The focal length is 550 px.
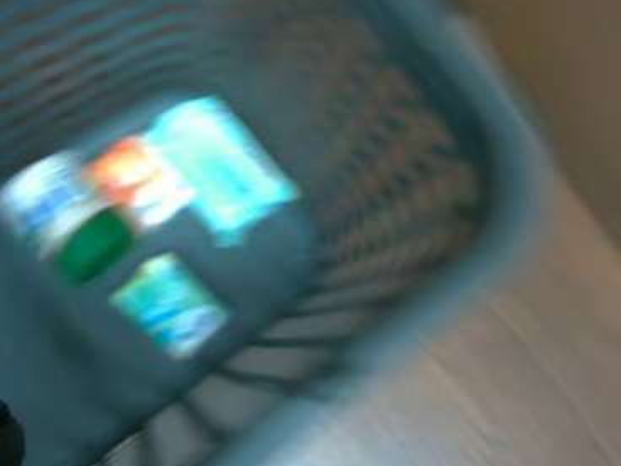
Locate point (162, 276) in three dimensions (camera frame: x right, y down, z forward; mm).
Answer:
(-125, 36, 460)

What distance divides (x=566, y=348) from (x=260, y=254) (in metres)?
0.343

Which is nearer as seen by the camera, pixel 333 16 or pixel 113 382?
pixel 333 16

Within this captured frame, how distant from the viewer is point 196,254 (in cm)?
47.1

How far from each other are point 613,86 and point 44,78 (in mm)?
548

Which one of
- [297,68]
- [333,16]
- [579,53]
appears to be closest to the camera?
[333,16]

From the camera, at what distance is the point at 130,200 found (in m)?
0.448

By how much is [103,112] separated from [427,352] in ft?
1.216

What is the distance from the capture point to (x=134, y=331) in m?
0.444

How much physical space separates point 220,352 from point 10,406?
163 millimetres

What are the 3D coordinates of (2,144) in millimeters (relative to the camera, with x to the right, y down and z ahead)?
(-231, -67, 406)

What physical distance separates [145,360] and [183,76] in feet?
0.799

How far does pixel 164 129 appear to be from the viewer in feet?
1.558

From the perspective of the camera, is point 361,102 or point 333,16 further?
point 361,102

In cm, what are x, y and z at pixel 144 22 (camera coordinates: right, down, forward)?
(-12.1, -15.3, 39.7)

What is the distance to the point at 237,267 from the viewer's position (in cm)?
47.6

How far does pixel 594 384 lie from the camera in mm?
576

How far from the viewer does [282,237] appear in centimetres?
49.2

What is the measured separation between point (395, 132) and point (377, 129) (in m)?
0.016

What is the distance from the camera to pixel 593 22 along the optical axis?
577mm

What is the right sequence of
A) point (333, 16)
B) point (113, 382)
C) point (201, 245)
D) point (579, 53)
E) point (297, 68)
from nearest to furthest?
point (333, 16) → point (297, 68) → point (113, 382) → point (201, 245) → point (579, 53)

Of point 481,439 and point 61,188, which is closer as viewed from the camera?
point 61,188

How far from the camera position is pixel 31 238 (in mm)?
441
